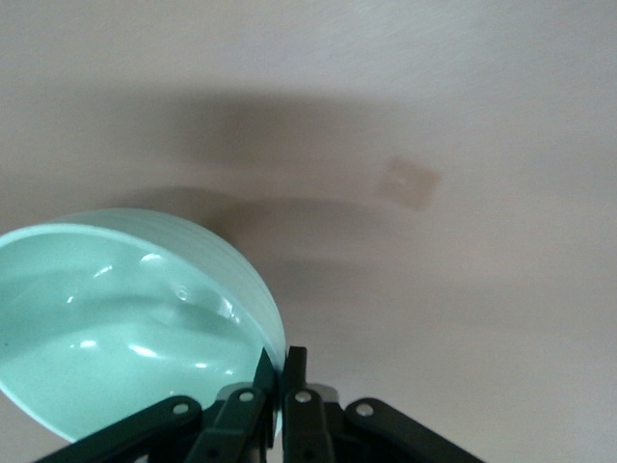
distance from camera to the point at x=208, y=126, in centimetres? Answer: That's 19.7 centimetres.
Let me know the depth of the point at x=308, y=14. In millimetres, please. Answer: Estimated at 175 millimetres.
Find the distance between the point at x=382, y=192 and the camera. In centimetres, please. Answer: Somewhere near 20.9 centimetres.
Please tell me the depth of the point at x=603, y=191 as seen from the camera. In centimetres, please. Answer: Looks like 20.6 centimetres.
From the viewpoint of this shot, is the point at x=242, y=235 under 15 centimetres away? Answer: No.
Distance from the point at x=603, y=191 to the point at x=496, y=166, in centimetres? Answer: About 6.3 centimetres.
